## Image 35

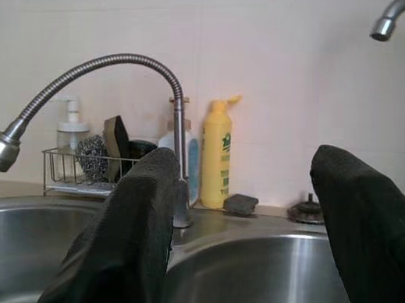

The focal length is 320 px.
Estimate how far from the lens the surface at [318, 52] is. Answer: 53cm
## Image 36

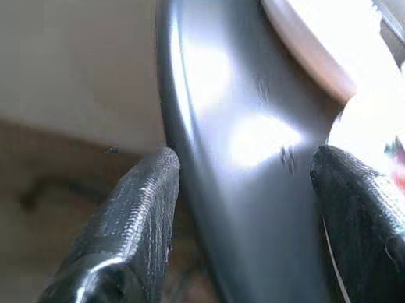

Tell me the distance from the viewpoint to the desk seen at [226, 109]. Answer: 18cm
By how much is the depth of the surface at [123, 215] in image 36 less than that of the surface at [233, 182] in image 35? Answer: 53cm
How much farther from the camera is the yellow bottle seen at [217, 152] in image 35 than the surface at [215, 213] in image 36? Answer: 41cm
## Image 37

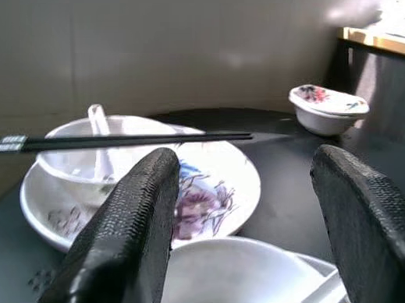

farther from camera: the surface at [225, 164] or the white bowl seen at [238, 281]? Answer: the surface at [225, 164]
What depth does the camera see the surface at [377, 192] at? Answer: 7cm
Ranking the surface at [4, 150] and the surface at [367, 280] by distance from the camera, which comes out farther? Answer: the surface at [4, 150]
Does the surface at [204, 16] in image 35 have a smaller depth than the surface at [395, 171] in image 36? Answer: no
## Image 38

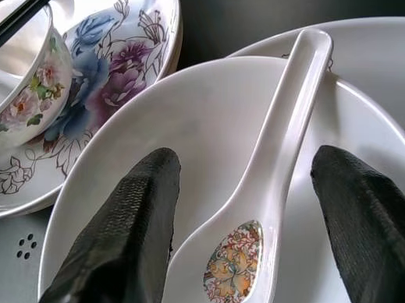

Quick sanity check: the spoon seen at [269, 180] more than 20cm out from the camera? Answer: no
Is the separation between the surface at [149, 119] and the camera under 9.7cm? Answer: no
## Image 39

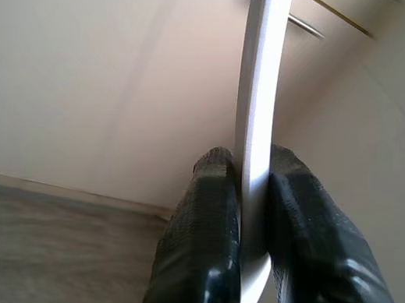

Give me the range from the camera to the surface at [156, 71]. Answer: 63cm
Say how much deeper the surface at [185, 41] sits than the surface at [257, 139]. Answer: 52cm
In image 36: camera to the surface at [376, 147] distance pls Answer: 22cm
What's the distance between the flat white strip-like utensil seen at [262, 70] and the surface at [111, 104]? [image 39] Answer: 66cm
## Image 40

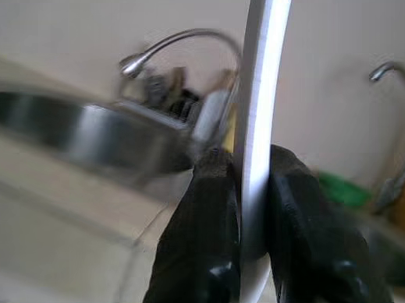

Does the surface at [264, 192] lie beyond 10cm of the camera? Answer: no
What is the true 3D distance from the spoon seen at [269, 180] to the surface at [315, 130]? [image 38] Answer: 3cm
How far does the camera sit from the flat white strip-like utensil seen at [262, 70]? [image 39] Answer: 7cm
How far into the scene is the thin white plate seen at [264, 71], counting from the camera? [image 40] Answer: 7cm
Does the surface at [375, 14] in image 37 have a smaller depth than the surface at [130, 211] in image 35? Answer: no
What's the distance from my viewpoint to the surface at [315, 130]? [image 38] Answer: 13cm
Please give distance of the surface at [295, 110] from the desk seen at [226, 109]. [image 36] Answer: 7cm
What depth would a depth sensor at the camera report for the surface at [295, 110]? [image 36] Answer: 22cm
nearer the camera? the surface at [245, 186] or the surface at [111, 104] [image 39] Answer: the surface at [245, 186]
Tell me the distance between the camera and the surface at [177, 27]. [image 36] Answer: 18cm
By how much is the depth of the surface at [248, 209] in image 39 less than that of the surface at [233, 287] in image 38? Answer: 5cm
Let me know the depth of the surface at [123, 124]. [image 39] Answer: 74cm
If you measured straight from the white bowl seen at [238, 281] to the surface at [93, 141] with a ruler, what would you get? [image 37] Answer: 18cm
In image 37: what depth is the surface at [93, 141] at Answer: 30cm
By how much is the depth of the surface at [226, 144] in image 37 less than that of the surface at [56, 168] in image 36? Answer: 42cm
